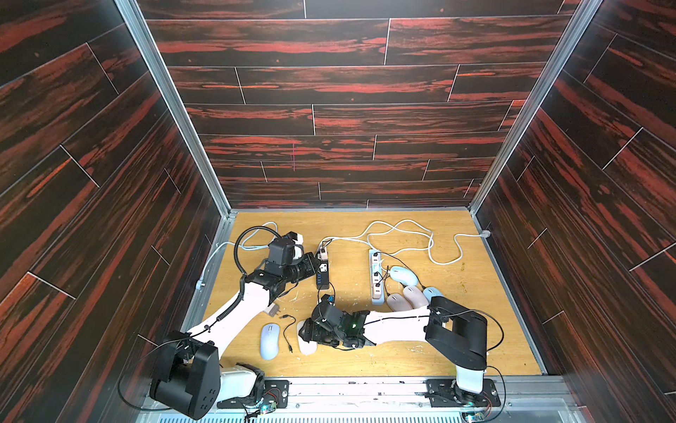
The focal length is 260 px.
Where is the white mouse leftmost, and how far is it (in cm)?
(270, 332), 83.8 cm
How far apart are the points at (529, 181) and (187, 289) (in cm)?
128.4
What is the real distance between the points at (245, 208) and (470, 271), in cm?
103.1
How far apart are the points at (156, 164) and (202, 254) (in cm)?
40.1
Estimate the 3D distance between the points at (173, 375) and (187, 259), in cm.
61.0
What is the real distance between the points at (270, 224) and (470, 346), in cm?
91.7
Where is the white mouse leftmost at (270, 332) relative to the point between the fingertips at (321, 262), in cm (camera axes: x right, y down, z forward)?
-16.5, 22.5, -1.1
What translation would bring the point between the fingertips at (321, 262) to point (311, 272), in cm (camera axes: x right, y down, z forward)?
-2.2, 1.6, -10.5
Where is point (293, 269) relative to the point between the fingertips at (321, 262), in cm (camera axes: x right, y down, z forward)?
-6.7, 0.3, -13.6
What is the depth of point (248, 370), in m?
0.630
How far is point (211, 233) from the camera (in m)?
1.147
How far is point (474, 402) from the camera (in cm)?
63.8
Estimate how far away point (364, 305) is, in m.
0.928
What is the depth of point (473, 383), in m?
0.601
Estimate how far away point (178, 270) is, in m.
0.911
